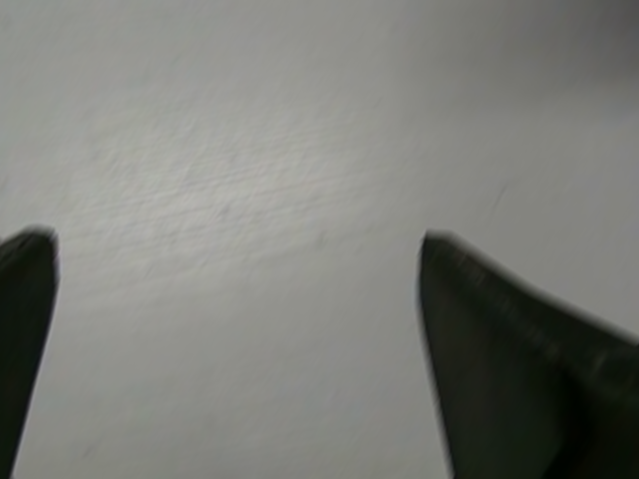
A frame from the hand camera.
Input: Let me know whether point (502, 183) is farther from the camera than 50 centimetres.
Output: no
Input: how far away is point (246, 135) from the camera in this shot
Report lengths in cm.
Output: 36.0 centimetres
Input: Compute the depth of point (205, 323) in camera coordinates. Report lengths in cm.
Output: 34.2 centimetres
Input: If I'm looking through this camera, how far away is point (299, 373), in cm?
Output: 34.7 centimetres
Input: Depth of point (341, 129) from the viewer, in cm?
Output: 37.0 centimetres
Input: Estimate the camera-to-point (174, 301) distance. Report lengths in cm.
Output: 34.1 centimetres
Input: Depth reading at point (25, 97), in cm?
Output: 34.2 centimetres
